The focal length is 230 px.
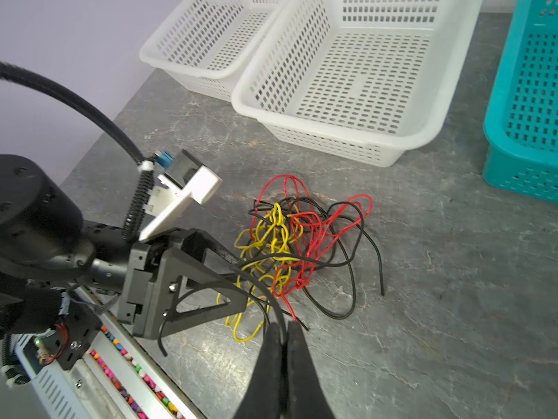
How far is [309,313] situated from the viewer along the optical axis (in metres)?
0.296

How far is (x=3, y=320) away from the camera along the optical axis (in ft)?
0.988

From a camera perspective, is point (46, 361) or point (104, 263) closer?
point (104, 263)

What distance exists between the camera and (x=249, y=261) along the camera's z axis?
0.314 m

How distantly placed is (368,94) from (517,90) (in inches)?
7.96

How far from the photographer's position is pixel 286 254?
12.34 inches

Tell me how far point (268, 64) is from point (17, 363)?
0.604 metres

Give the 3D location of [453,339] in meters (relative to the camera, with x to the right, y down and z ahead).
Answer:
(0.182, 0.126, 0.246)

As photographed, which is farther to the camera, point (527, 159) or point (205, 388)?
point (205, 388)

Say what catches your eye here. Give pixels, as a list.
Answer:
- black cable [269, 294]

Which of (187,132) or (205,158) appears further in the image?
(187,132)

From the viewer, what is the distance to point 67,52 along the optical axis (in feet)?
1.722

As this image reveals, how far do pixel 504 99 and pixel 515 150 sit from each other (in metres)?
0.055

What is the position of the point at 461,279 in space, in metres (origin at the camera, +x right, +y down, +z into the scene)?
(0.205, 0.073, 0.263)

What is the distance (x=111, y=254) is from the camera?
0.219 meters

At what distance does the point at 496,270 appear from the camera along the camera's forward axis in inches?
10.11

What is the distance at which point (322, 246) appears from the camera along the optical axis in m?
0.320

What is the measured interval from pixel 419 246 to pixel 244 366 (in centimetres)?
28.3
